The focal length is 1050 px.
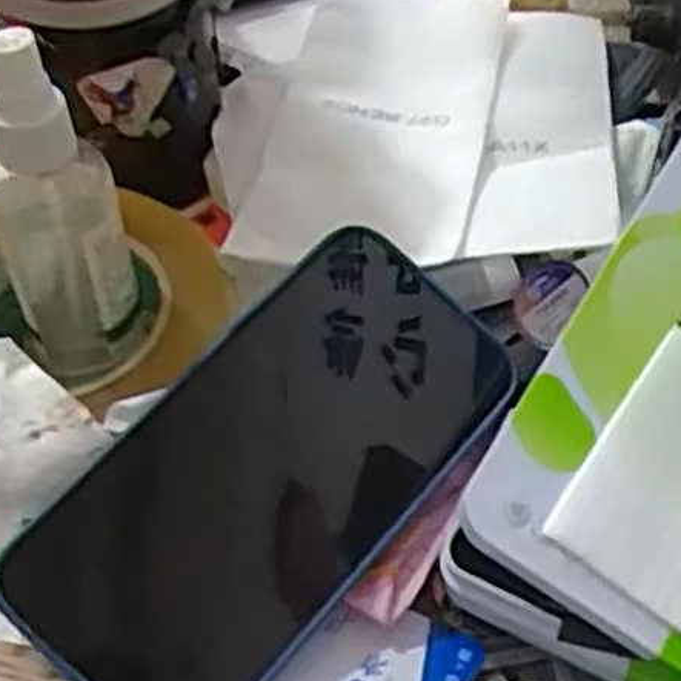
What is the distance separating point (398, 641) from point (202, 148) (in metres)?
0.226

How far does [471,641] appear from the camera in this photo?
0.317 metres

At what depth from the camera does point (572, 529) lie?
269 millimetres

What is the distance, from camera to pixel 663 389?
0.964 ft

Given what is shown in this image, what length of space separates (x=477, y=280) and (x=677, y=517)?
11.9cm

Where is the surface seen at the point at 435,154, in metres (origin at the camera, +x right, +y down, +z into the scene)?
(0.037, -0.072, 0.409)

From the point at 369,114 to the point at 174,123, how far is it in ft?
0.256

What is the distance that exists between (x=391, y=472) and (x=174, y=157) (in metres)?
0.160

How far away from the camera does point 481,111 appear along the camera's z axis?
0.426 metres

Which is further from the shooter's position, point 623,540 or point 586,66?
point 586,66

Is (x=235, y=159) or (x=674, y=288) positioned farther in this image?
(x=235, y=159)

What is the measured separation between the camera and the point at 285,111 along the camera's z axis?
430mm

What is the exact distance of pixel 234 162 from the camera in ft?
1.379

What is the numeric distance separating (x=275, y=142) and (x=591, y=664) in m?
0.230

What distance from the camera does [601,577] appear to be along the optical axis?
0.265m

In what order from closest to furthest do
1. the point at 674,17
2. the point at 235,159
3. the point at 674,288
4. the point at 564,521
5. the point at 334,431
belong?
1. the point at 564,521
2. the point at 674,288
3. the point at 334,431
4. the point at 235,159
5. the point at 674,17

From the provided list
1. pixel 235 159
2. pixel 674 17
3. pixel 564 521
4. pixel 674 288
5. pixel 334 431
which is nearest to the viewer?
pixel 564 521

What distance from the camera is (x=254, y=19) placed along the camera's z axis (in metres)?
0.511

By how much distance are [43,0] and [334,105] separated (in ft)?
0.403

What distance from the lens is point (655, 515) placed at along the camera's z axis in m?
0.277

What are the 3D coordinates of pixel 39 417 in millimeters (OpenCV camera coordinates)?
(-91, 23, 325)

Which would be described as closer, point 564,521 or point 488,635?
point 564,521

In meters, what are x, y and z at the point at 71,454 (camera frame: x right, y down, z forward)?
(-0.081, 0.034, 0.321)
